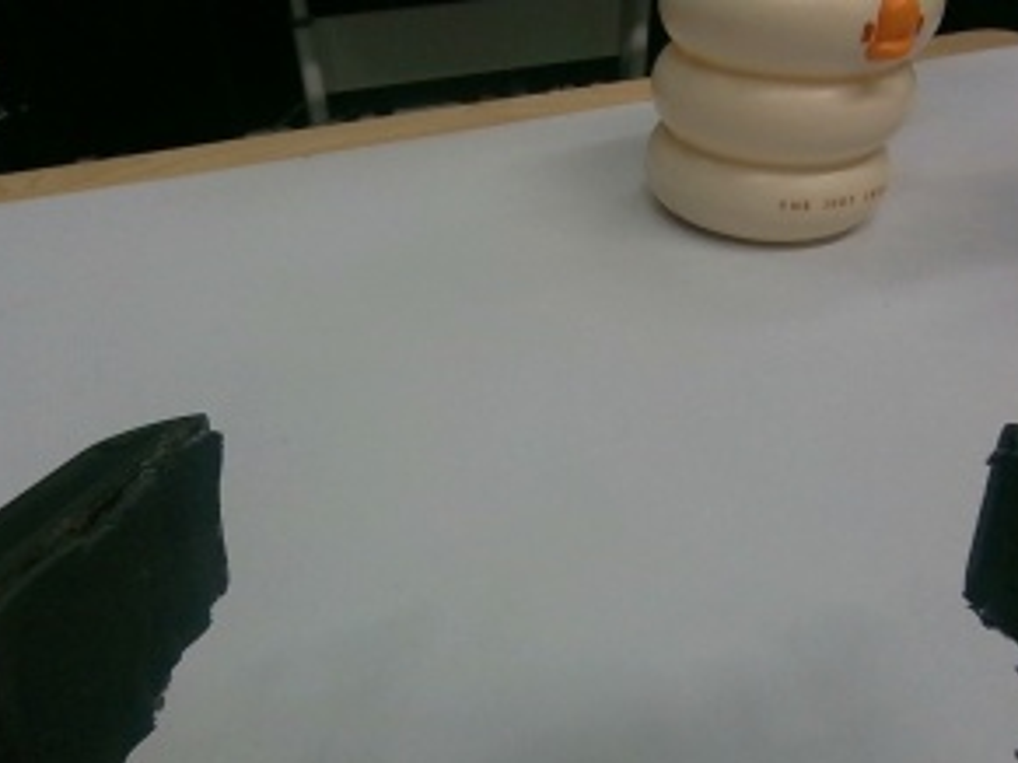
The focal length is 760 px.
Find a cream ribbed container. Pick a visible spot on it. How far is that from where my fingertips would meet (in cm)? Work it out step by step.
Where the fingertips would meet: at (589, 471), depth ≈ 11.4 cm
Cream ribbed container: at (785, 78), depth ≈ 26.9 cm
Forward = object depth - fingertip depth = 26.9 - 11.4 = 15.5 cm
Right of the fingertips ≈ 8.3 cm
Down from the fingertips ≈ -12.9 cm
Straight-line distance = √(forward² + right² + down²) = √(15.5² + 8.3² + (-12.9)²) = 21.8 cm
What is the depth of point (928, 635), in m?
0.174
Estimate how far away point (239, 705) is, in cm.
16.3
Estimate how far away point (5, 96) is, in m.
1.426
